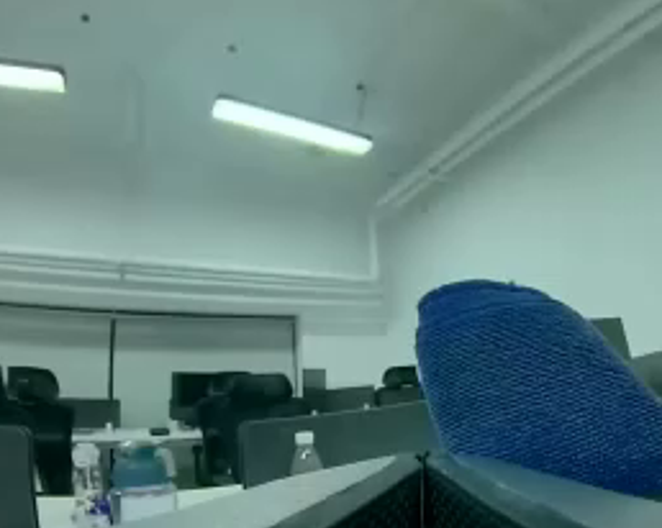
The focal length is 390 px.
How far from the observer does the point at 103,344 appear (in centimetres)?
327.1

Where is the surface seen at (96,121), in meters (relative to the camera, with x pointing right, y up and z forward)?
(-2.101, 1.228, 3.182)

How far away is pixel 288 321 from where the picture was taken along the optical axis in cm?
403.1

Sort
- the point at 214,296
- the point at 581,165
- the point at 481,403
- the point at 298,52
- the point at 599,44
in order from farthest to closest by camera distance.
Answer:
the point at 214,296
the point at 298,52
the point at 581,165
the point at 599,44
the point at 481,403

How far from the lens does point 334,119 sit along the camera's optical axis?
3400mm

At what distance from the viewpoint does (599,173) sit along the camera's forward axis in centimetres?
208.8

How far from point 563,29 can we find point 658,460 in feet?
10.482

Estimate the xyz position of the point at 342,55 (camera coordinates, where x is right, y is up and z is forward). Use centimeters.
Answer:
(4.4, 156.8, 271.9)

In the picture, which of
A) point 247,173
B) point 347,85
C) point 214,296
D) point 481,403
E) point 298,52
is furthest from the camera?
point 247,173

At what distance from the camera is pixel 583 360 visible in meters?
0.085

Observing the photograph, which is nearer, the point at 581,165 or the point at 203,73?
the point at 581,165

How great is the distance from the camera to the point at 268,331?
3921 millimetres

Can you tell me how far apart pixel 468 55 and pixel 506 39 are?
31.6 cm

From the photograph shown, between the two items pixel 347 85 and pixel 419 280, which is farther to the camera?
pixel 419 280

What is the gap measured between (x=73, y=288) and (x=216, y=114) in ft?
6.193

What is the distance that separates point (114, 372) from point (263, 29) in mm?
3016

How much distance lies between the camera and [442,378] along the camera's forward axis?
0.105 metres

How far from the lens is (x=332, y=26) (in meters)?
2.472

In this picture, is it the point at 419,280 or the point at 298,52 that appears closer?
the point at 298,52

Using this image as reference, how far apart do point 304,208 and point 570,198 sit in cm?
260.6

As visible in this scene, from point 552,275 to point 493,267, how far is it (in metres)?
0.548

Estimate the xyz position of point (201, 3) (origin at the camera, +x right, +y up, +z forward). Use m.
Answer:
(-0.906, 1.685, 2.279)

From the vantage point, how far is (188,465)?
10.324 ft
